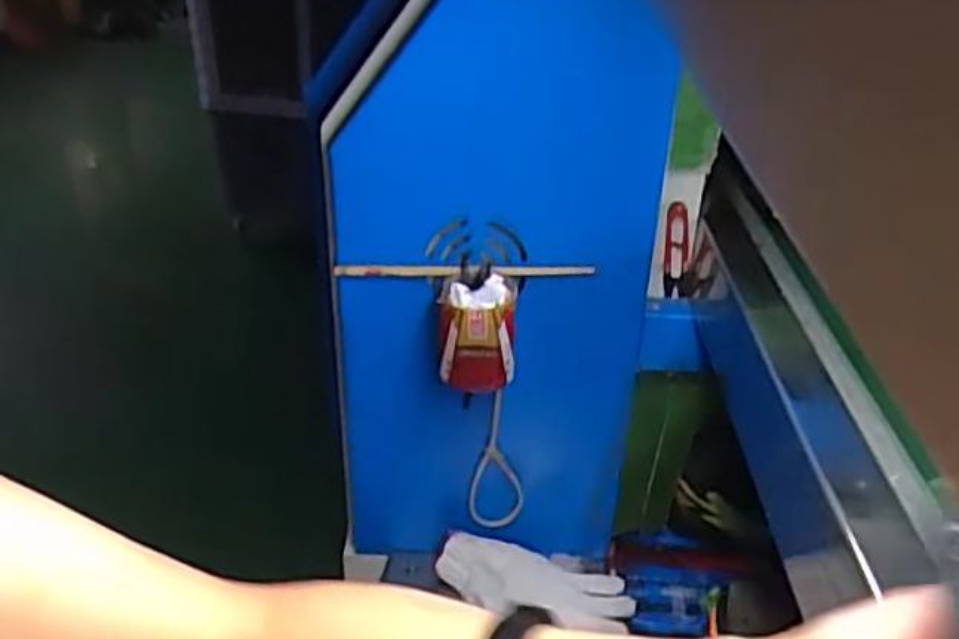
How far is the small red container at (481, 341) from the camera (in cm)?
79.2
